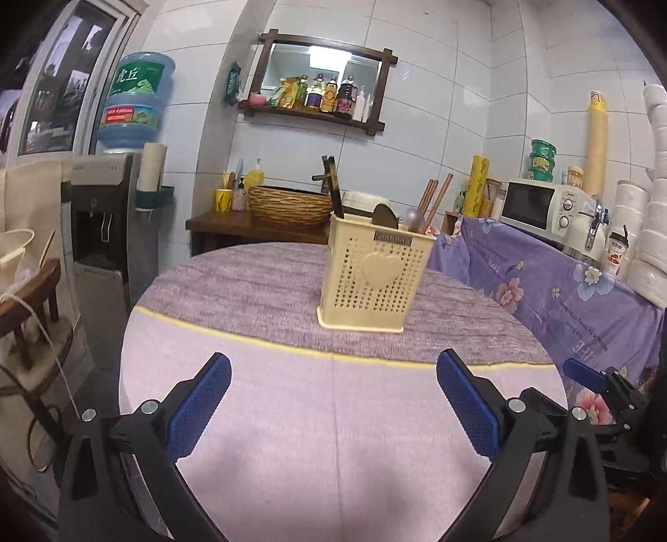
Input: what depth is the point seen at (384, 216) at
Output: 14.0 inches.
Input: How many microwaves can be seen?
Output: Just one.
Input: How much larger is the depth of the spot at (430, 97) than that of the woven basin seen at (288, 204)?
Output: 9.3 inches.
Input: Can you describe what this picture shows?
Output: A gripper reaches toward a cloth-covered table holding a plastic basket of utensils, in a white-tiled room with a water dispenser on the left and a patterned cloth under kitchen items on the right.
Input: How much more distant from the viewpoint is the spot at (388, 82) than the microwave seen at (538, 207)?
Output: 11.6 inches.
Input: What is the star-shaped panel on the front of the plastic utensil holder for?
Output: The panel is heart-shaped, likely just decoration.
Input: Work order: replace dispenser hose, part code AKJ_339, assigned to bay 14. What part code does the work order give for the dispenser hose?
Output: The part code for the dispenser hose is AKJ_339.
